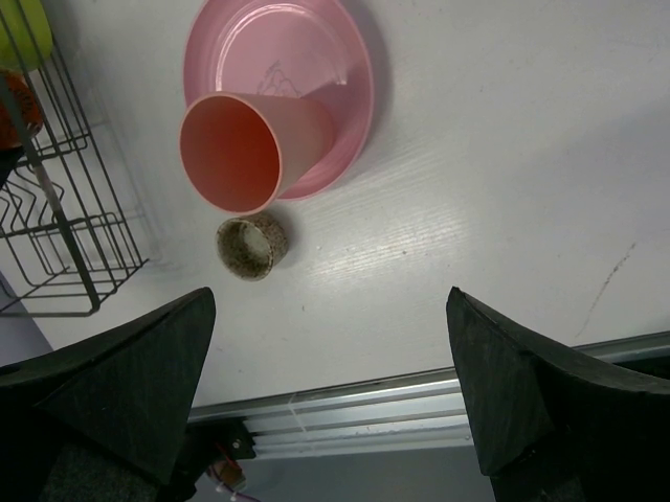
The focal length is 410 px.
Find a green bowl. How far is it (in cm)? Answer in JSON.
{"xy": [31, 49], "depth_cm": 43.7}
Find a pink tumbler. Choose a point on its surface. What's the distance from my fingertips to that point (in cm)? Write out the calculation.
Where the fingertips would meet: pixel (327, 300), depth ≈ 14.9 cm
Pink tumbler: pixel (247, 145), depth ≈ 36.4 cm
Ahead = object depth − fingertip depth = 36.4 − 14.9 = 21.5 cm
Right of the fingertips ≈ -7.9 cm
Down from the fingertips ≈ -11.0 cm
Distance = √(ahead² + right² + down²) = √(21.5² + (-7.9)² + (-11.0)²) = 25.4 cm
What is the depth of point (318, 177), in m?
0.401
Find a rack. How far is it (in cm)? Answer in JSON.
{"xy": [57, 274], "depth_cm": 62.0}
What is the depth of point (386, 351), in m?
0.465
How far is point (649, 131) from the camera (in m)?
0.301
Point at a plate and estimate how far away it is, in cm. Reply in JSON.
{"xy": [296, 49], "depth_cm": 37.1}
